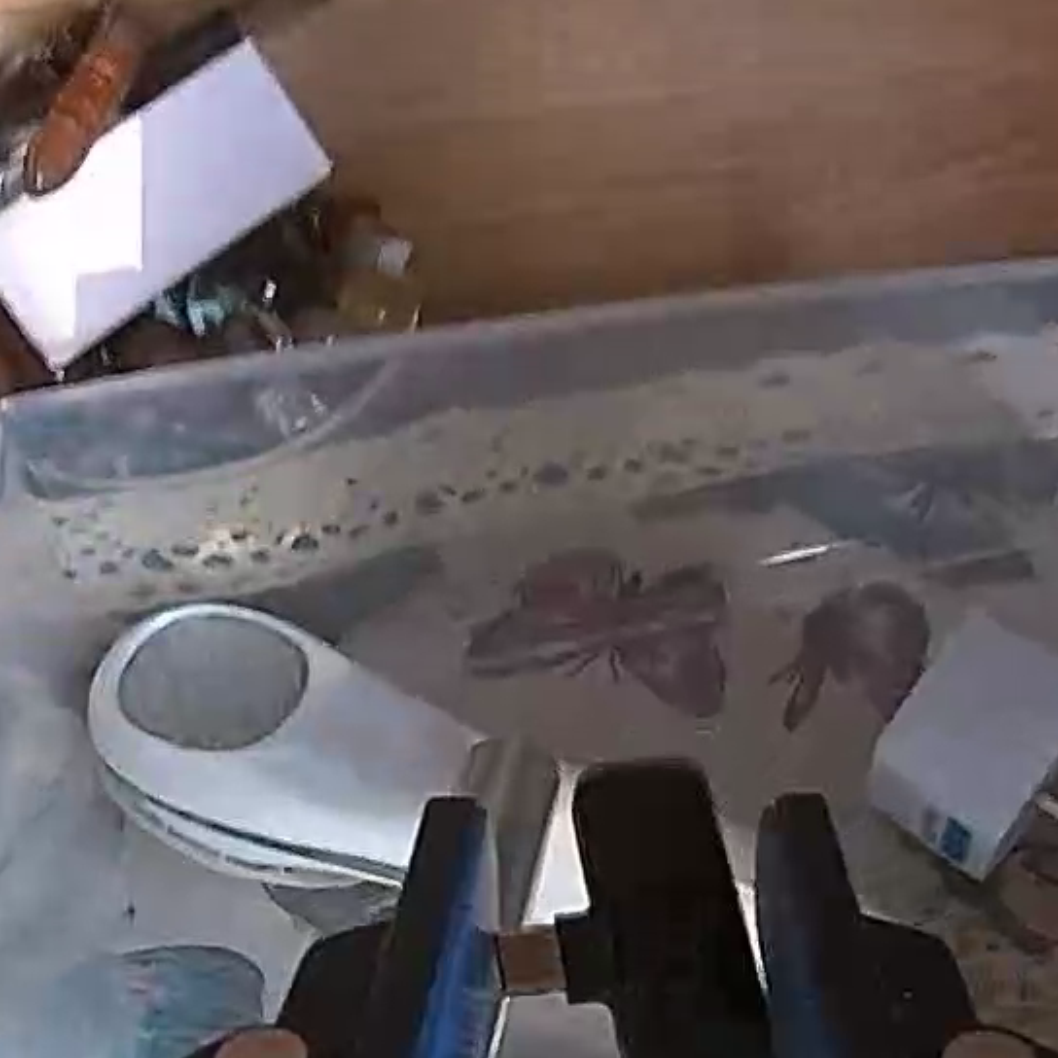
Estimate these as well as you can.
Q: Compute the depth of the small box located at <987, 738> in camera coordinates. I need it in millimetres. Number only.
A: 197
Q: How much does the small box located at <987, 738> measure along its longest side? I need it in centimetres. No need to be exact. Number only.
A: 4
